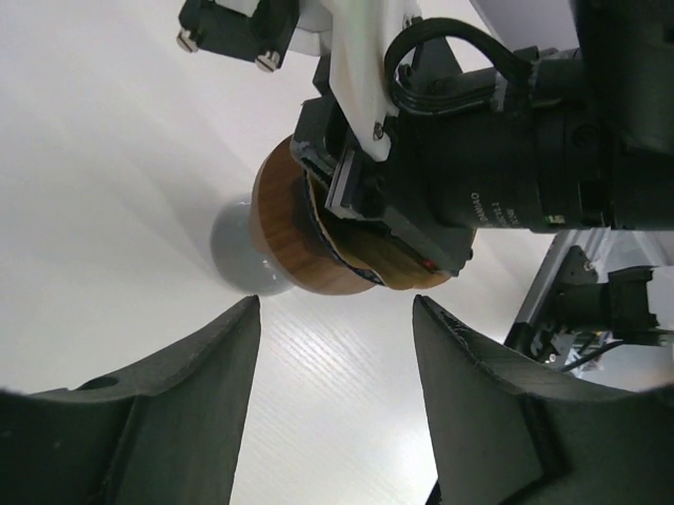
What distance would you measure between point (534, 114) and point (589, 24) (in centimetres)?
2.6

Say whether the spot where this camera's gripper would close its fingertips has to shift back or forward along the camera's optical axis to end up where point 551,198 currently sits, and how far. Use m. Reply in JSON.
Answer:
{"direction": "back", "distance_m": 0.024}

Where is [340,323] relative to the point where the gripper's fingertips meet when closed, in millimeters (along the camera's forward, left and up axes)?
(239, -2, -46)

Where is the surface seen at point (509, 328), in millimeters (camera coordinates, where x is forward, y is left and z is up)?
(511, -210, -91)

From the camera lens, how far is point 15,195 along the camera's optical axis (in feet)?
0.904

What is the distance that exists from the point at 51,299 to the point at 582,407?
0.322m

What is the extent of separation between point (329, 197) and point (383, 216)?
19mm

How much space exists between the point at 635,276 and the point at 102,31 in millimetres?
575

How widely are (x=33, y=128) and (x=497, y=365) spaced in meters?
0.339

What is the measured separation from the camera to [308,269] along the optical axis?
225mm

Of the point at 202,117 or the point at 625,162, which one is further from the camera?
the point at 202,117

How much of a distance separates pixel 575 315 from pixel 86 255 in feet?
1.776

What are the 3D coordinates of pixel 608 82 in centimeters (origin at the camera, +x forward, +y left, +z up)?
(9.9, -6.5, 4.2)

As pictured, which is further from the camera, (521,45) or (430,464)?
(521,45)

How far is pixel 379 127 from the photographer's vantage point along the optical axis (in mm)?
125

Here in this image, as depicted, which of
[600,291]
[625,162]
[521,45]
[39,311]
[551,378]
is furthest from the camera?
[521,45]

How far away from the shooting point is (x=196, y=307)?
32.5cm

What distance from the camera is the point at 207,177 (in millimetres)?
345

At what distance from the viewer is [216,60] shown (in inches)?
14.36

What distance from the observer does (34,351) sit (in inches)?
10.56

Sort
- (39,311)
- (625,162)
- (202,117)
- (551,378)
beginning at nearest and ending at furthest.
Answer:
(551,378)
(625,162)
(39,311)
(202,117)

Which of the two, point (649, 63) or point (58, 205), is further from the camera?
point (58, 205)

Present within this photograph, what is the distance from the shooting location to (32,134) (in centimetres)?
28.5

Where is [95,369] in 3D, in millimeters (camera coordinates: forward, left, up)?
(284, 171, -80)

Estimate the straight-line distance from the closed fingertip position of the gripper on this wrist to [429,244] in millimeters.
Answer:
43

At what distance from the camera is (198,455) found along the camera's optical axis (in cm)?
8.5

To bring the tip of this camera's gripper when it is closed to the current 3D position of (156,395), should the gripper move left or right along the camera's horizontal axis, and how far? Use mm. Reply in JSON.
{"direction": "left", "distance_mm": 28}
